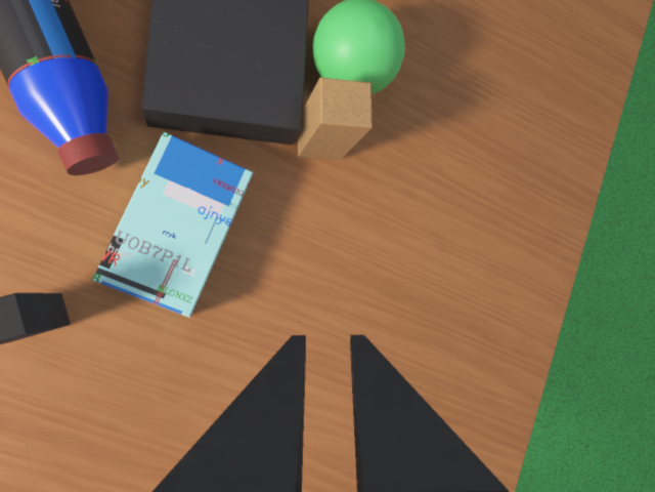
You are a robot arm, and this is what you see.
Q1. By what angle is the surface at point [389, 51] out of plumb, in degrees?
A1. 54

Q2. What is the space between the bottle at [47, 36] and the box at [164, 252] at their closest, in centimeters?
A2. 2

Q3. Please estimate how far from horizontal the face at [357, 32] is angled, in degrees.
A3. 22

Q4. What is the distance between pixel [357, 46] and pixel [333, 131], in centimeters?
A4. 6

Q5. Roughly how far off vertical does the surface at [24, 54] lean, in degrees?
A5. 72

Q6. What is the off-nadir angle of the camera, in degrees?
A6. 15

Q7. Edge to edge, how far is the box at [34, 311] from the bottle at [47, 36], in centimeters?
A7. 7

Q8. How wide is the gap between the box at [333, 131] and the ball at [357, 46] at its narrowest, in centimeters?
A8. 1

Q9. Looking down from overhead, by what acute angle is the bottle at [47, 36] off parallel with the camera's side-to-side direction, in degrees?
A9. 66

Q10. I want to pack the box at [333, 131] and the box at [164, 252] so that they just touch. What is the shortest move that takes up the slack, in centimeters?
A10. 4

